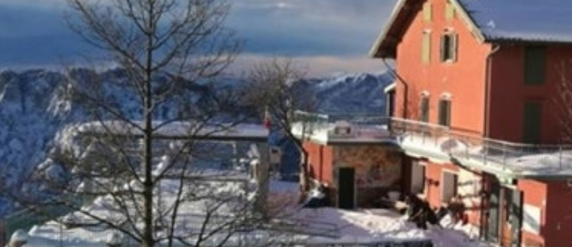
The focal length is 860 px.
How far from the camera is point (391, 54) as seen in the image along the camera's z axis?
41.8 metres

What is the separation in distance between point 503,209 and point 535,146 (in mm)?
2379

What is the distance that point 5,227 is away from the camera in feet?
99.4

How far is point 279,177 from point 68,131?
114ft

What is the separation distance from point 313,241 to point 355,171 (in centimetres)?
984

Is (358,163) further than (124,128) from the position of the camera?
Yes

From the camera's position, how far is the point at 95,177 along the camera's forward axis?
542 inches

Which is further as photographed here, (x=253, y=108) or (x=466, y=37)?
(x=466, y=37)

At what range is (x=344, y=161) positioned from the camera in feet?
119

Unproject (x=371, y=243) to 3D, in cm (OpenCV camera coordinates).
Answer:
(263, 368, 2608)

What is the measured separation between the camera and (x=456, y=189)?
31.9m

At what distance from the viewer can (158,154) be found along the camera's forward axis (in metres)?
16.3

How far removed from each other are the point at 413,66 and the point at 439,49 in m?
3.54

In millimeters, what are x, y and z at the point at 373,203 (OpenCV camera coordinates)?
(3725, 3401, 36304)

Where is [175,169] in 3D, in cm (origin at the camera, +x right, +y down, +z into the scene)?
(-197, 84, 1586)

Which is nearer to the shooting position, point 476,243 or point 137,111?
point 137,111

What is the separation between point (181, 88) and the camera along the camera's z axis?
44.3 feet

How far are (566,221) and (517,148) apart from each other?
491 centimetres

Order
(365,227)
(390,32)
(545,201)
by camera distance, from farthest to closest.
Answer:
1. (390,32)
2. (365,227)
3. (545,201)

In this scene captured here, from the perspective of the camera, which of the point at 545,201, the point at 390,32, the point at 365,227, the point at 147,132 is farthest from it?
the point at 390,32

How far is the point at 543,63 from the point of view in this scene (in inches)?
1173

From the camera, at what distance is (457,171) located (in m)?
31.3

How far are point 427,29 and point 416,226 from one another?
982cm
